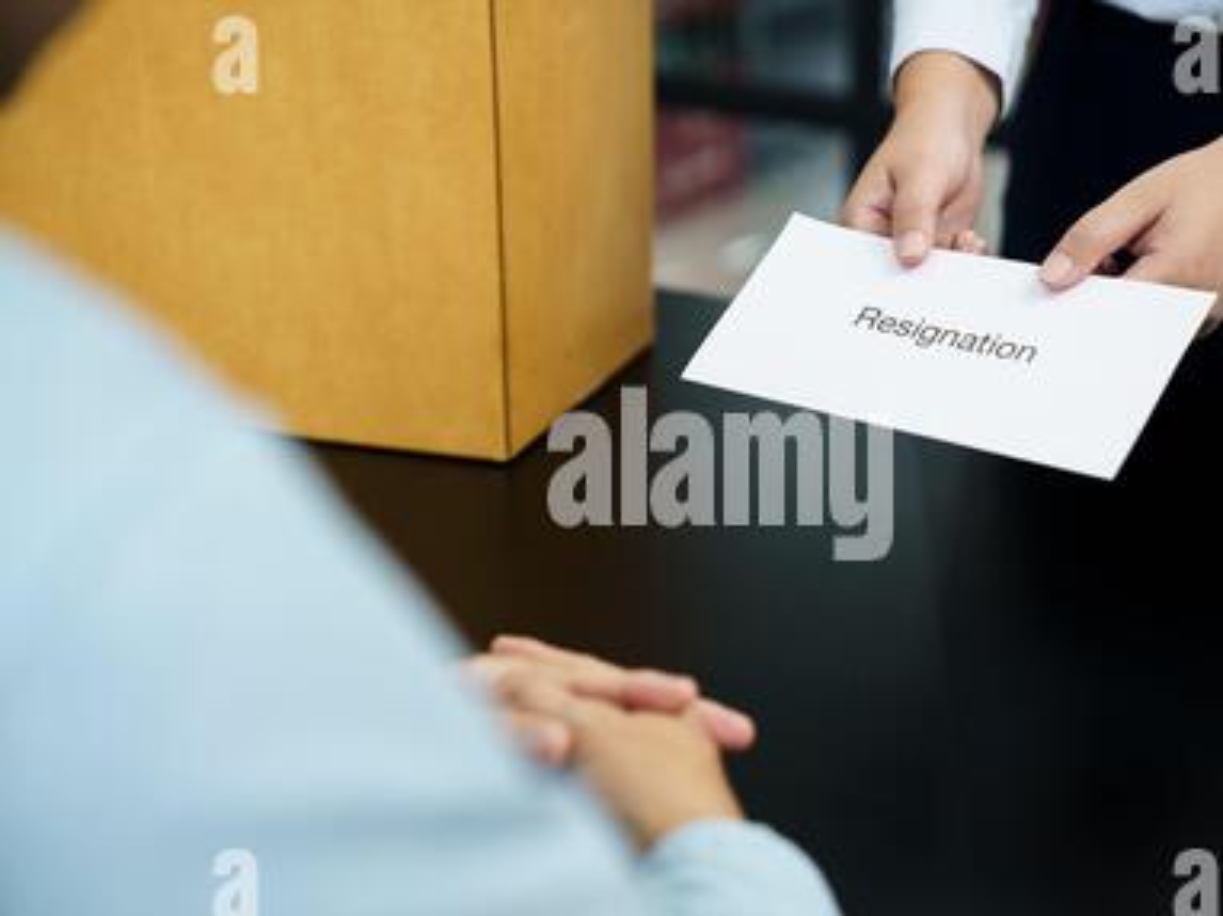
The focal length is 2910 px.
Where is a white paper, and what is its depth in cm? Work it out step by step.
Location: (962, 350)
Edge pixels: (725, 318), (1173, 369)
Size in the image = √((1173 − 725)² + (369 − 318)²) = 451 px
Physical size ≈ 21.5 cm
Distance = focal length × physical size / size in the image = 2910 × 21.5 / 451 = 138.7 cm
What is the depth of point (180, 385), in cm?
86.0
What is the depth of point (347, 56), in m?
1.564
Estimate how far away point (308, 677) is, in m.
0.863
